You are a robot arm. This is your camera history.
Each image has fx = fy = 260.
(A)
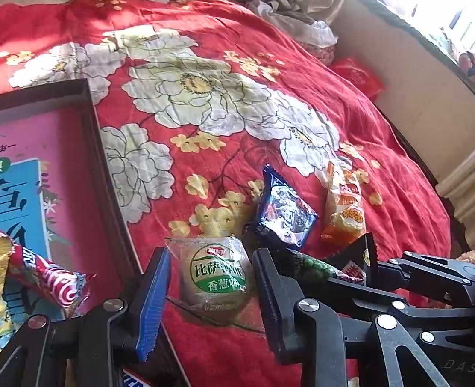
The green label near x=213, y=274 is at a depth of 11 cm.
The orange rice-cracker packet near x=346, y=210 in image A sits 23 cm from the camera.
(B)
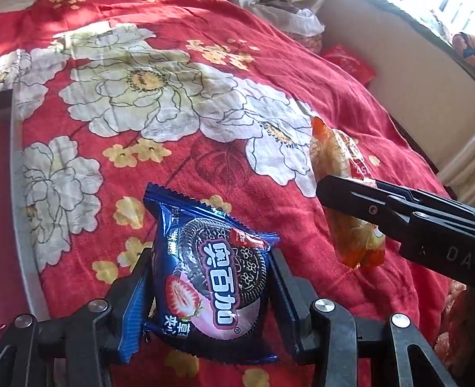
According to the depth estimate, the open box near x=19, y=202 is 12 cm from the camera.
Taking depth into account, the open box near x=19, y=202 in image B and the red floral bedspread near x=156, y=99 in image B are 15 cm apart.
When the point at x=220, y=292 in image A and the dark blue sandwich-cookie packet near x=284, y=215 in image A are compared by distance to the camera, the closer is the point at x=220, y=292 in image A.
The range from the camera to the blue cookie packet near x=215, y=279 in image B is 10 cm.
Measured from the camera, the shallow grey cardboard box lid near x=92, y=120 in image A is 21 cm away.
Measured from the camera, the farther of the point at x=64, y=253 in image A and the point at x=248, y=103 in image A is the point at x=248, y=103 in image A.
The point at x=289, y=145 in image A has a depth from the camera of 28 cm.
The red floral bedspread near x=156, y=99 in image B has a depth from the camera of 23 cm.
